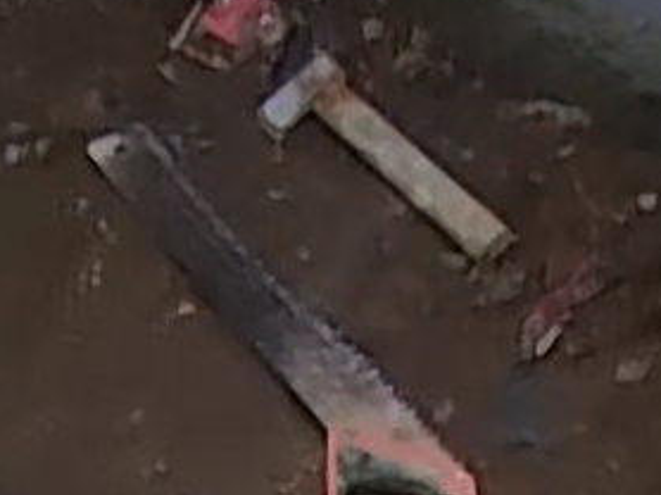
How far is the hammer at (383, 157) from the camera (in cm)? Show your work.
Edge pixels: (292, 74), (485, 261)
True span parallel to the image plane ~ 23.7 cm
Span in the image = sqrt((485 - 292)**2 + (261 - 74)**2) = 269 px
Focal length ~ 1600 px
Depth = focal length * true span / span in the image = 1600 * 23.7 / 269 = 141.0 cm
